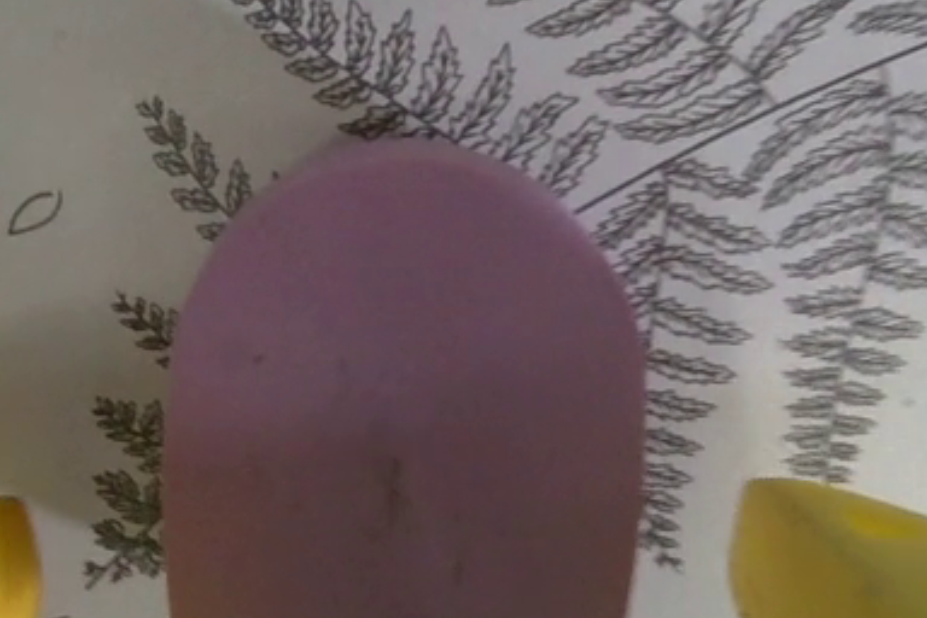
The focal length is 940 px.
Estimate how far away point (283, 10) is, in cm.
9.5
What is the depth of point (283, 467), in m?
0.076
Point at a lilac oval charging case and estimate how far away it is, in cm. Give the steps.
Position in the image: (401, 469)
Edge pixels: (165, 455), (643, 455)
Size in pixels = 643 - 165 = 478 px
Real size ~ 4.0 cm
Distance from the camera = focal length * real size / size in pixels = 940 * 4.0 / 478 = 7.9 cm
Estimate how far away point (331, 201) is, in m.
0.079
